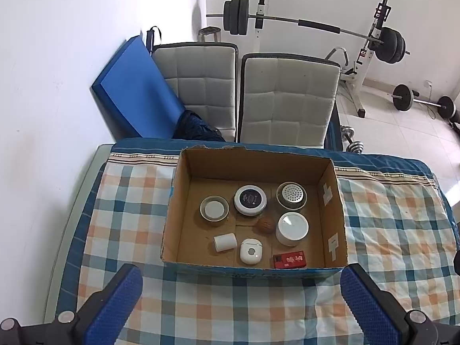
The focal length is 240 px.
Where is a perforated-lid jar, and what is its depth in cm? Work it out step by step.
Position in the image: (291, 195)
Edges: (276, 195), (306, 195)
Size in pixels = 306 - 276 = 30 px
Actual size ≈ 6.8 cm
Distance = focal length · actual size / size in pixels = 240 · 6.8 / 30 = 54.4 cm
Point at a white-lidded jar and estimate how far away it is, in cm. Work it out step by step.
Position in the image: (292, 227)
Edges: (278, 241), (303, 216)
Size in pixels = √((303 - 278)² + (241 - 216)²) = 35 px
Actual size ≈ 7.7 cm
Distance = focal length · actual size / size in pixels = 240 · 7.7 / 35 = 52.8 cm
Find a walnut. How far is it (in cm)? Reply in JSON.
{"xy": [265, 225], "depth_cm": 53.0}
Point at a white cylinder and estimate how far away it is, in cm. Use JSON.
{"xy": [225, 243], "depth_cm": 49.6}
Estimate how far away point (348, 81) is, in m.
2.12
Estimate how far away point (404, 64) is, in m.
1.90
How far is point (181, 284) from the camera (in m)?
0.47
